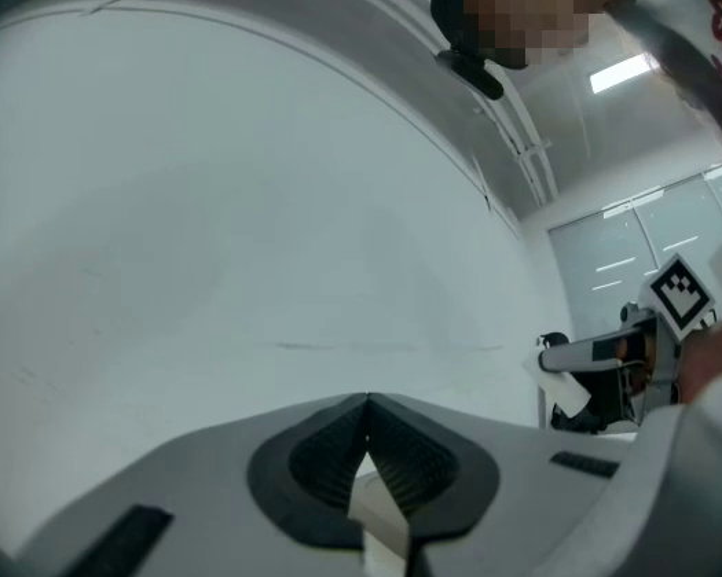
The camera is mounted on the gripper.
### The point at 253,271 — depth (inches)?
Seen from the camera, the point at 253,271 lies at a depth of 11 in.

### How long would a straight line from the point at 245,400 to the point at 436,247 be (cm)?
The vector from the point at 245,400 to the point at 436,247 has a length of 59 cm.

